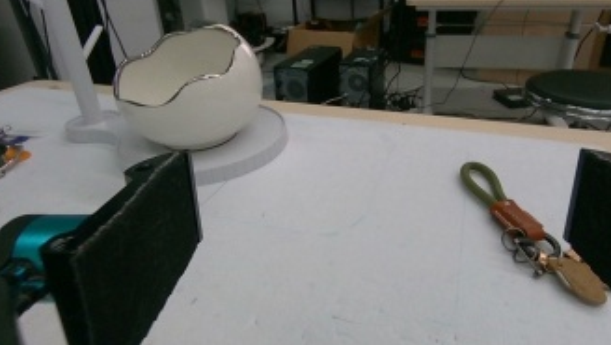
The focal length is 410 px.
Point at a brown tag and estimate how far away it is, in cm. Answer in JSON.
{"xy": [528, 230], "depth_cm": 26.7}
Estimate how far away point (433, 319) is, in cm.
22.3
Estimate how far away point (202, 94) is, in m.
0.333
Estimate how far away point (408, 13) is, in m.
2.726
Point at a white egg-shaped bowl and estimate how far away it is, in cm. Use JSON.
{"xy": [187, 86], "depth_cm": 32.7}
